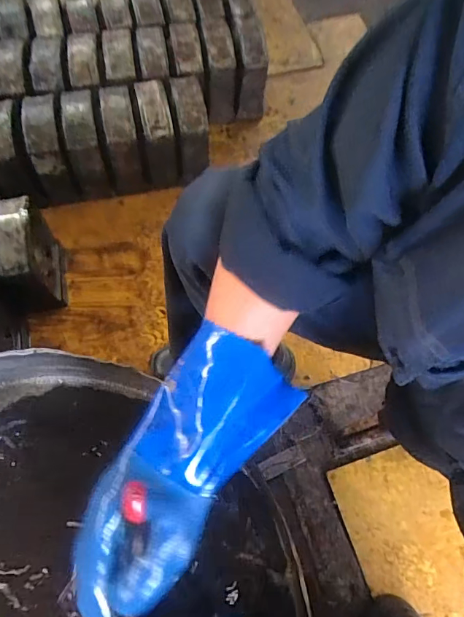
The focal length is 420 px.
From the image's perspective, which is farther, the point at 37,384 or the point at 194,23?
the point at 194,23

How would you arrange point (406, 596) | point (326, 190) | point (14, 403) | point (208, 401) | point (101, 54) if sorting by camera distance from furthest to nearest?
point (101, 54)
point (406, 596)
point (14, 403)
point (208, 401)
point (326, 190)

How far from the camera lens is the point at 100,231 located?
959 mm

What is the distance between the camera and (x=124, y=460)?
32.0 centimetres

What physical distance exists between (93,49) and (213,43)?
0.26 metres

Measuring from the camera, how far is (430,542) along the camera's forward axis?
0.72 metres

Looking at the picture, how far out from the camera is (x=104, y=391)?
1.690 ft

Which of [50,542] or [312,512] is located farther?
[312,512]

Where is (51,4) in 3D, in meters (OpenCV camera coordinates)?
(-0.426, -0.718, 1.025)

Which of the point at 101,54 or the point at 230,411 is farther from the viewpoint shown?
the point at 101,54

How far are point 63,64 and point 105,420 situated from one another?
82.5 cm

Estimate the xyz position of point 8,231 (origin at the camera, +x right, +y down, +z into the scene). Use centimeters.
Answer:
(-38.6, -13.3, 73.9)

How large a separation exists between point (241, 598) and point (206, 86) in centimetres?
95.7

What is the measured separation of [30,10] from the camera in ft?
3.37

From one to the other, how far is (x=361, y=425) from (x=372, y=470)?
130 mm

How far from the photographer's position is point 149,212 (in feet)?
3.23

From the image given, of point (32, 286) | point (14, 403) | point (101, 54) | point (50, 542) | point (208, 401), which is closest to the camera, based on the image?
point (208, 401)

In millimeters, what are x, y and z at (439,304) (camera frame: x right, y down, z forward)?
(115, -2, 234)

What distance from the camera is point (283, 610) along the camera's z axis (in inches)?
16.81

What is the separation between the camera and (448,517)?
728mm

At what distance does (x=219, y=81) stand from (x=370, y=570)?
3.341ft

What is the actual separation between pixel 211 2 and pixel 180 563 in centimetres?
111.1

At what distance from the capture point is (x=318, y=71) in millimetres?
1123
